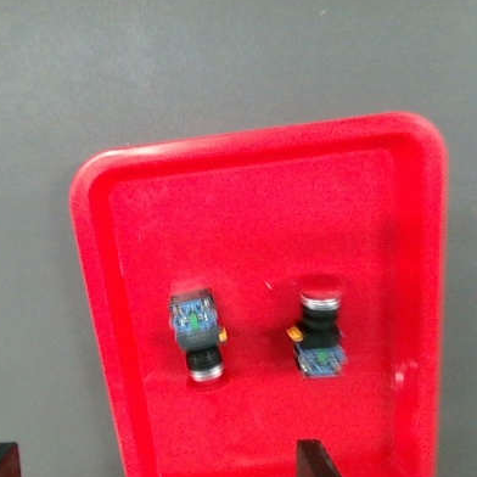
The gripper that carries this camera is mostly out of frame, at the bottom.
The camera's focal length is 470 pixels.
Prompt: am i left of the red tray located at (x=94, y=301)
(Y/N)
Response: N

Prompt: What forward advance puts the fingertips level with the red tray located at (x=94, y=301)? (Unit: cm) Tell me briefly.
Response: That'd be 18.9 centimetres.

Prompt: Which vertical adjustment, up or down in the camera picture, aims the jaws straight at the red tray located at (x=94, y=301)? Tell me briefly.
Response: Direction: up.

